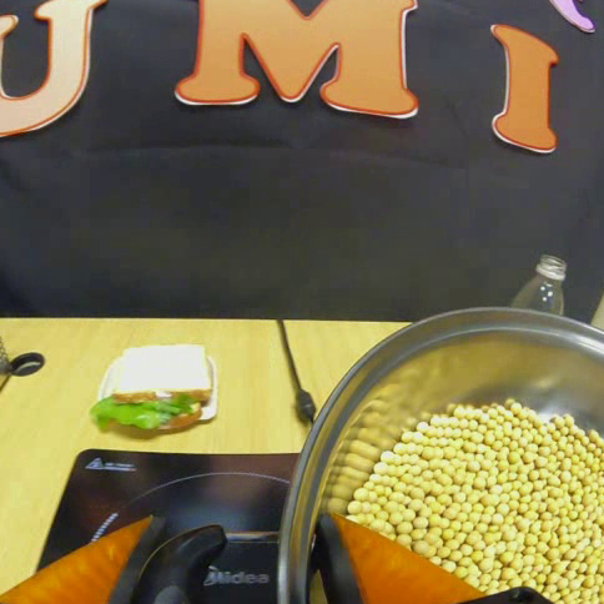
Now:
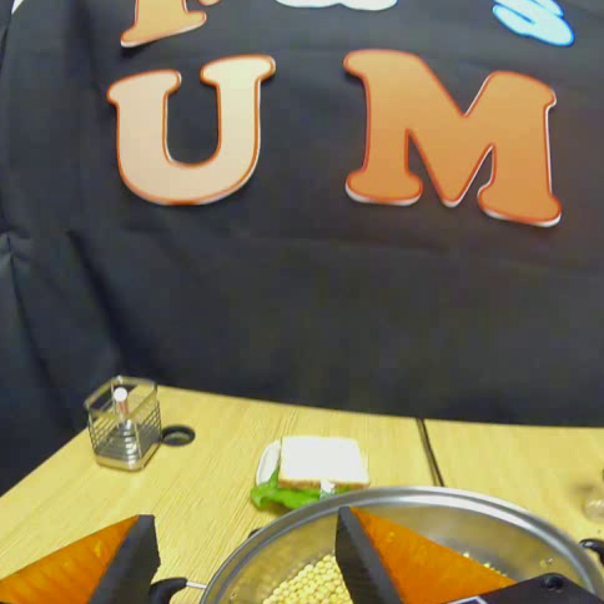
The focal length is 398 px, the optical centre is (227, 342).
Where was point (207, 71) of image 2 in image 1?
[41, 9]
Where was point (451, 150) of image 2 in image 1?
[290, 50]
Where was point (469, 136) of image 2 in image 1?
[312, 37]
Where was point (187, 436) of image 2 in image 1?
[38, 363]
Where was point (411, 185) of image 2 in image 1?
[246, 86]
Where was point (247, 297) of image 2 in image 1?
[86, 217]
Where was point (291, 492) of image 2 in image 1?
[127, 406]
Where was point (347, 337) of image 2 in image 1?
[192, 246]
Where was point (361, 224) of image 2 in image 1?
[198, 131]
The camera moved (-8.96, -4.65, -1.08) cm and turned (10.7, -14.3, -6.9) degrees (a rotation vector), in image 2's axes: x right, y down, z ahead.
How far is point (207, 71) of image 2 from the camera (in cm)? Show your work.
Match in image 1: (41, 9)
Lens distortion: too large to triangulate
Depth by eye ≈ 56.8 cm
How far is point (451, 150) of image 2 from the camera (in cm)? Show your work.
Match in image 1: (290, 50)
Lens distortion: too large to triangulate
Depth by eye ≈ 48.4 cm
